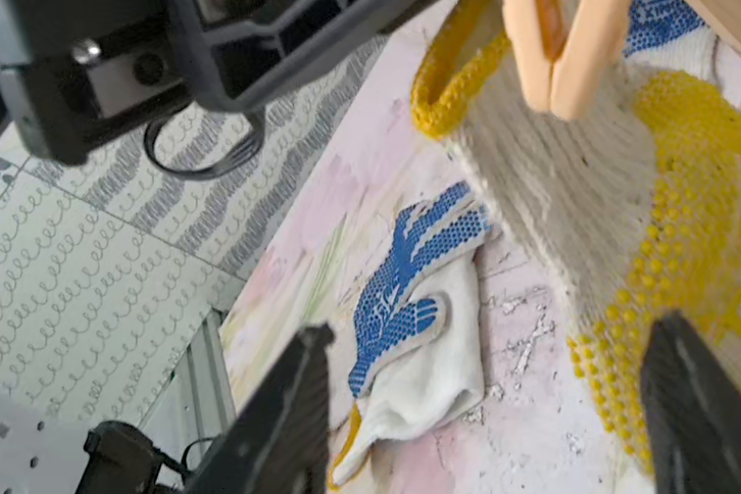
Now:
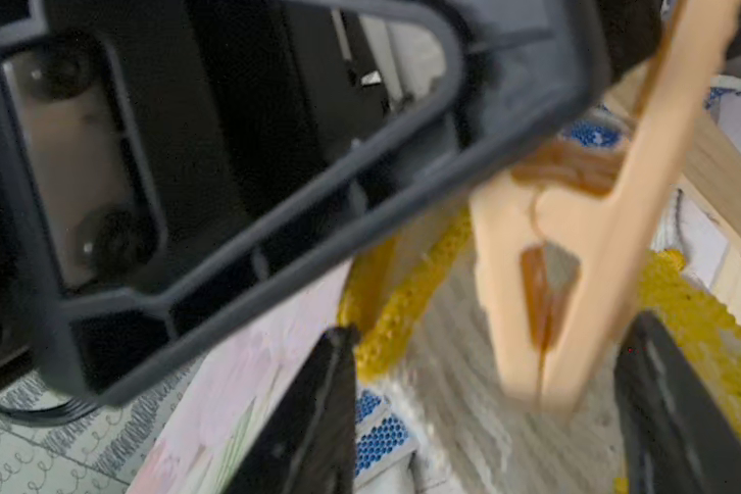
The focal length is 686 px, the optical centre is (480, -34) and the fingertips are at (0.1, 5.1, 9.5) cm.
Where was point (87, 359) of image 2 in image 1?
[224, 76]
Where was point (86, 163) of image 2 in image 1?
out of view
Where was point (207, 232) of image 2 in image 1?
out of view
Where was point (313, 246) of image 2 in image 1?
out of view
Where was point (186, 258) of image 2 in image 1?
out of view
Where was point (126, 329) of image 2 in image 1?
[249, 56]
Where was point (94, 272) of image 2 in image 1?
[224, 12]
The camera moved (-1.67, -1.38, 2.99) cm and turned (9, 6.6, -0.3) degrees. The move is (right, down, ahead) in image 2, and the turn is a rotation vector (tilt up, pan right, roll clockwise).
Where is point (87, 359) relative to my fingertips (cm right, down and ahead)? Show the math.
Same point in image 1: (224, 76)
Lens distortion: small, but non-square pixels can throw off triangulation
Depth ≈ 9.1 cm
Right of the camera ≈ -5.2 cm
Down from the camera ≈ 4.9 cm
Offset = (right, down, depth) − fingertips = (-5.2, 4.9, 9.1) − (0.1, 5.1, 9.5) = (-5.3, -0.2, -0.4) cm
Would closing now pinch that exact spot? no
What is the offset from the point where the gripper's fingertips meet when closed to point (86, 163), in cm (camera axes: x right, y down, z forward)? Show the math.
Same point in image 1: out of view, so can't triangulate
Depth ≈ 9.1 cm
Right of the camera ≈ -5.2 cm
Down from the camera ≈ 2.4 cm
Offset = (right, down, depth) − fingertips = (-5.2, 2.4, 9.1) − (0.1, 5.1, 9.5) = (-5.3, -2.7, -0.4) cm
Would closing now pinch that exact spot? no
